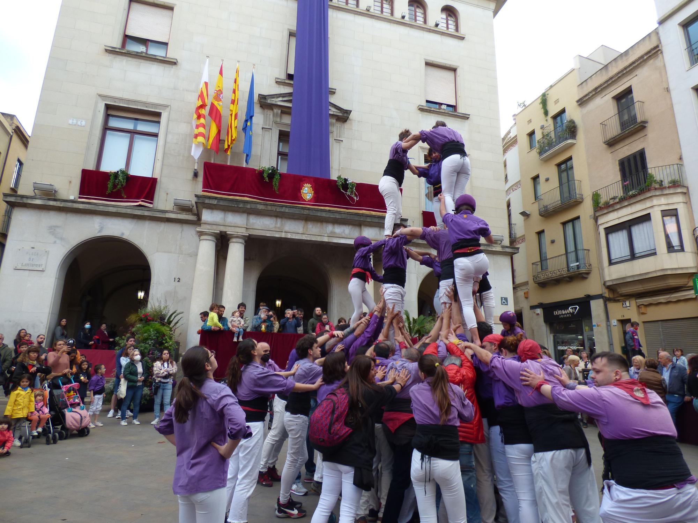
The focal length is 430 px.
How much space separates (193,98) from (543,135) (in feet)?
67.1

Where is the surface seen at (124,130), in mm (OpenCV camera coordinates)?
(-8818, -5151, 16703)

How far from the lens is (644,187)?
19453 millimetres

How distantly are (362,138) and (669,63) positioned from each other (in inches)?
568

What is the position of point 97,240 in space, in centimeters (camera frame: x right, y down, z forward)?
(-904, -77, 1531)

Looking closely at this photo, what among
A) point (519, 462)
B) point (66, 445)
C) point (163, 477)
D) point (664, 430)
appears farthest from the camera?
point (66, 445)

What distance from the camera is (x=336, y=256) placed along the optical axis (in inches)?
652

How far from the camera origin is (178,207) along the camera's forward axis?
1597cm

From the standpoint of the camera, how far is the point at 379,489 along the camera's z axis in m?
5.55

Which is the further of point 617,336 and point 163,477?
point 617,336

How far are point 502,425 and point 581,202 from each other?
22.4 metres

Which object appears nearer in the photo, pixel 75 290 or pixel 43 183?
pixel 43 183

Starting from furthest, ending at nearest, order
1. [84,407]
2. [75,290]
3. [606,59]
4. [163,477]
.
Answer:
[606,59] > [75,290] > [84,407] > [163,477]

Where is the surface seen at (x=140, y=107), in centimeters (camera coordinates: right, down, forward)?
(-814, -604, 1666)

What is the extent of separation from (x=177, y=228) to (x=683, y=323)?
68.7 feet

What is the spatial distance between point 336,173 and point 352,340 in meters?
12.2

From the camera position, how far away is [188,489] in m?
3.13

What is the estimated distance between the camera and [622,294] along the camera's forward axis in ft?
67.3

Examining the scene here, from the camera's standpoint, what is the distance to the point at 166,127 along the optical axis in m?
16.7

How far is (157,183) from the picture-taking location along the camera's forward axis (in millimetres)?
16172

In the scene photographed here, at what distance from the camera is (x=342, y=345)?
21.8 ft

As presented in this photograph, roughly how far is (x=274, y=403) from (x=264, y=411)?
5.18 ft

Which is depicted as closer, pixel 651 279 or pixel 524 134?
pixel 651 279
